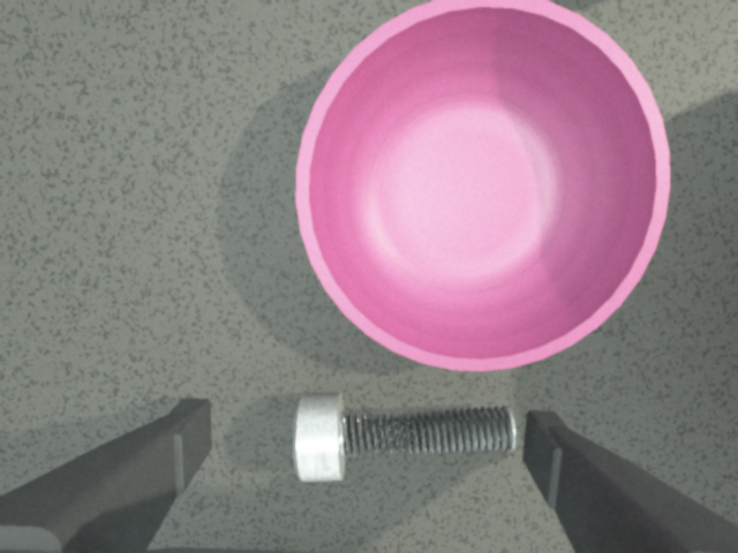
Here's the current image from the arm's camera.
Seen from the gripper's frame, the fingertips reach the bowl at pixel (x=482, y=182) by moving 3.1 centimeters to the right, 6.8 centimeters up and 0.7 centimeters forward.
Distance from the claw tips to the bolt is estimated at 1.9 centimeters.
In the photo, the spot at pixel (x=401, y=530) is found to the right of the gripper.
